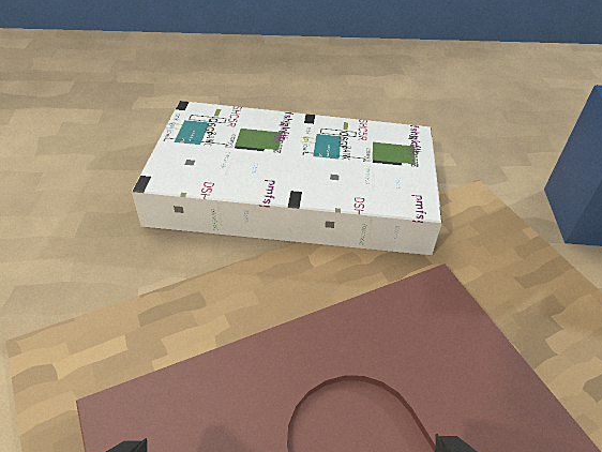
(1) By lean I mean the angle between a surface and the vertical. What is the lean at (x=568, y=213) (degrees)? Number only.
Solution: 0
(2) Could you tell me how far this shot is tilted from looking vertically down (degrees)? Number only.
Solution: 45
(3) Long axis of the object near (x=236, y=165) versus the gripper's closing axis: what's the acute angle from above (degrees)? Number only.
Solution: 5
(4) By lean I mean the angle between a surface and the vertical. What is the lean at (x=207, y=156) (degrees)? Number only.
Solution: 90
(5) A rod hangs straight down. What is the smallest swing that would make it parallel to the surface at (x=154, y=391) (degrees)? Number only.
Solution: 90
